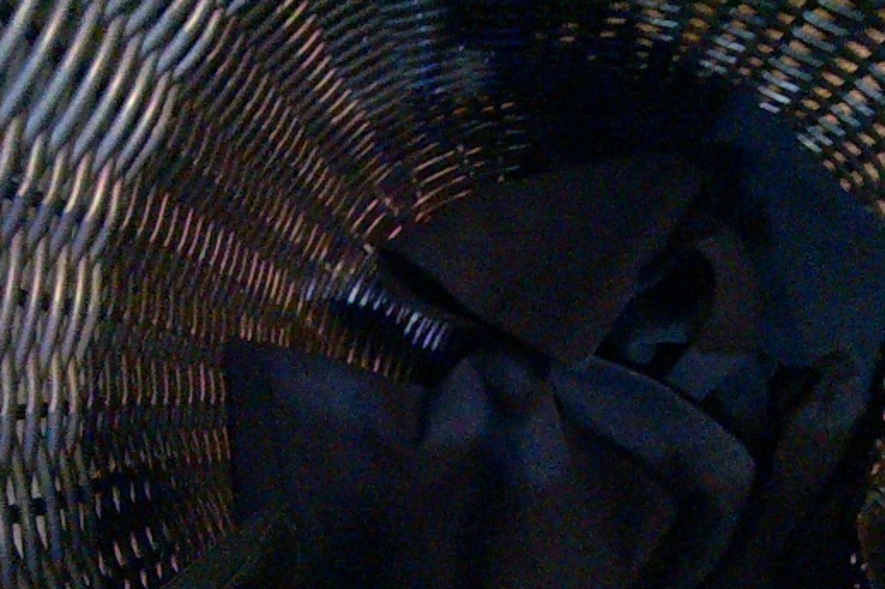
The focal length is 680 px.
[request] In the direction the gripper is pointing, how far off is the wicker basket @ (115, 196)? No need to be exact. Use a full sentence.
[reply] Measured along the approach axis, the fingertips are short of the wicker basket @ (115, 196) by 0.14 m.
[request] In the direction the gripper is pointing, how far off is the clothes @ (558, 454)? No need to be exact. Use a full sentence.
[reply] Measured along the approach axis, the fingertips are short of the clothes @ (558, 454) by 0.14 m.
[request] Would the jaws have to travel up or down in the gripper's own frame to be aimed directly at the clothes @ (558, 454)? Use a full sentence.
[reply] In the gripper's frame, the vertical direction toward the clothes @ (558, 454) is down.
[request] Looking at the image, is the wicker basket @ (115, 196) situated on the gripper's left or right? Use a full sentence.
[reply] To reach the wicker basket @ (115, 196), the hand has to go left.
